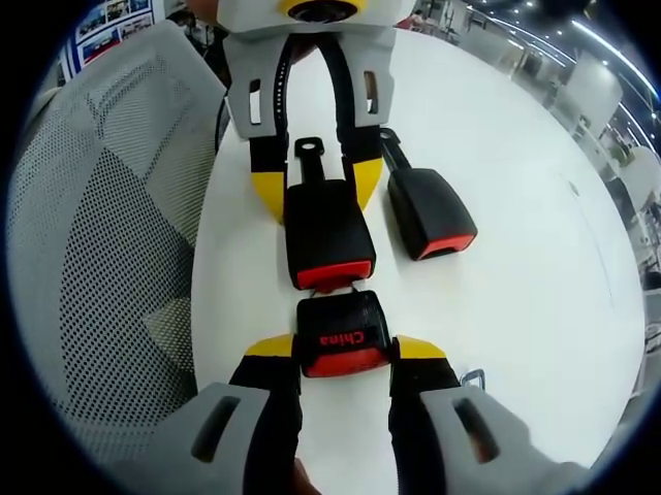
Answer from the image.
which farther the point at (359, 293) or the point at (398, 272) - The point at (398, 272).
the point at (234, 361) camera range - 5 inches.
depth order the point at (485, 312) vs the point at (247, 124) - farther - The point at (485, 312).
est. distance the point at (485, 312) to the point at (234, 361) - 8 inches.
